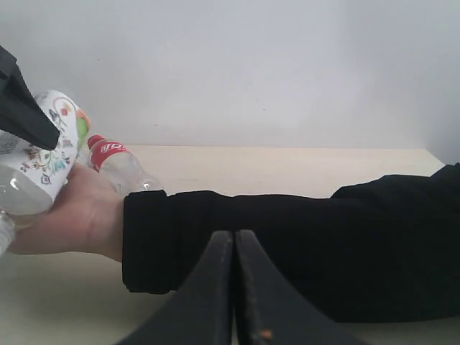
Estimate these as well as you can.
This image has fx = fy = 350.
estimated depth of the bottle at 34,172 (cm) = 22.9
the bottle at 34,172 sideways distance from gripper (cm; positive means right) = -12.5
